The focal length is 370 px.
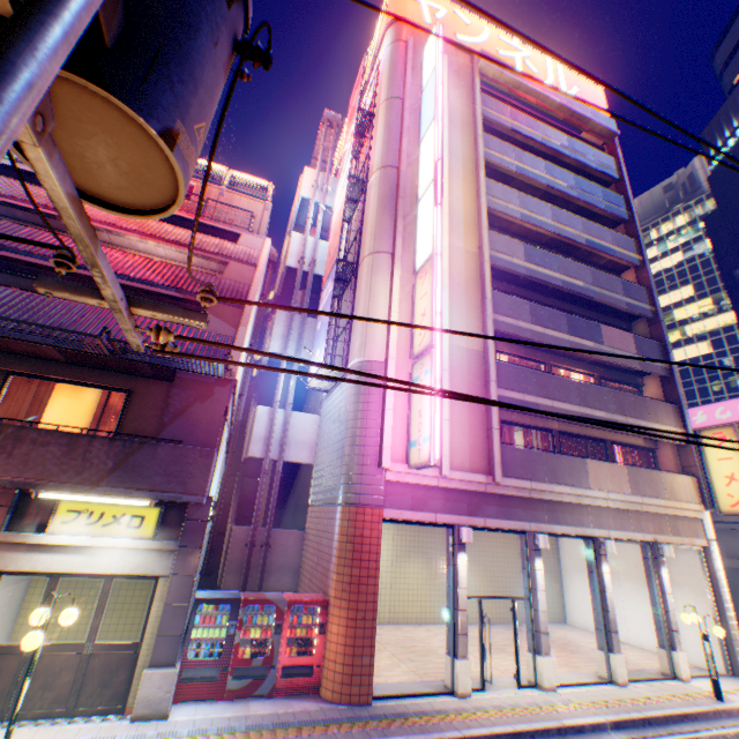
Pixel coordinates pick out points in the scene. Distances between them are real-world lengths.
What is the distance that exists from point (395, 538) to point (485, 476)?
8.01 meters

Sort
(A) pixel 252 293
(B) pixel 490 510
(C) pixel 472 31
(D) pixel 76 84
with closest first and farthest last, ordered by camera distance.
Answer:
(D) pixel 76 84 → (B) pixel 490 510 → (A) pixel 252 293 → (C) pixel 472 31

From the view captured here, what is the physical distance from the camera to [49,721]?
7184 mm

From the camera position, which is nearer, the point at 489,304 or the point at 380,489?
the point at 380,489

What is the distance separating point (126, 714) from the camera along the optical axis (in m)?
7.60

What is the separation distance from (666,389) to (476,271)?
1093cm

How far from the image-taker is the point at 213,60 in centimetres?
201

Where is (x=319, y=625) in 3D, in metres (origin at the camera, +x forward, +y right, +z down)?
(9.70, -1.32, 6.71)

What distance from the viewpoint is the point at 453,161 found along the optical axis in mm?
17266

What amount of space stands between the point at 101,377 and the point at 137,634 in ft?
23.7

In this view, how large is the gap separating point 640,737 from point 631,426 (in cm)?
1043

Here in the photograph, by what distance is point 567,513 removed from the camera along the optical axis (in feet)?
42.5

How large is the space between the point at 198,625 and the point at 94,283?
10555mm

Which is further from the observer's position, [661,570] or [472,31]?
[472,31]

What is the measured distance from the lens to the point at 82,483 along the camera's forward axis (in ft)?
25.5

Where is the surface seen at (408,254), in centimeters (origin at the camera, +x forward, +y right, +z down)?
(1433, 150, -446)

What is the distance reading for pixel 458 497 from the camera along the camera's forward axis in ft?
38.4

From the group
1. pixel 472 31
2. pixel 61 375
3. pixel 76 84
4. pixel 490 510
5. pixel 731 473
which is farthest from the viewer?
pixel 472 31

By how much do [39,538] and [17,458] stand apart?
5.94 ft

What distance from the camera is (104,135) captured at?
170 cm

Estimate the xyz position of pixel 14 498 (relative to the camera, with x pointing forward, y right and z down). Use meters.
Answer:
(8.02, -7.70, 2.79)

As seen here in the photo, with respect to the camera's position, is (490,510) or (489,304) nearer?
(490,510)

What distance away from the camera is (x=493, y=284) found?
56.3 feet
